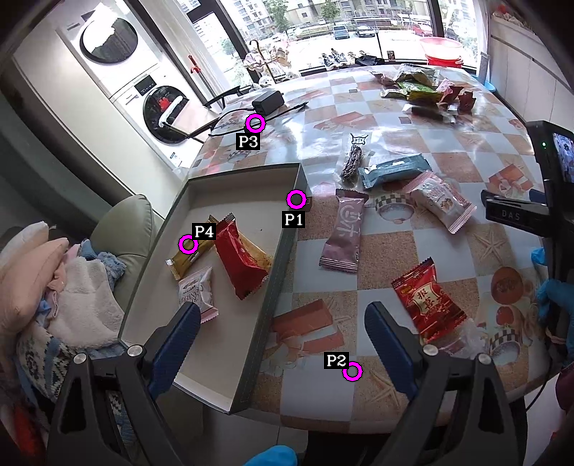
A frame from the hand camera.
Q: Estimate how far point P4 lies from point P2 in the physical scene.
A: 24.7 cm
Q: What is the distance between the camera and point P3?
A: 44.0 cm
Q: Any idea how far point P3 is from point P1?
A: 29.9 cm
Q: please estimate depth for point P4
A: 28.0 cm
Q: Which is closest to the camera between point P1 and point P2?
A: point P2
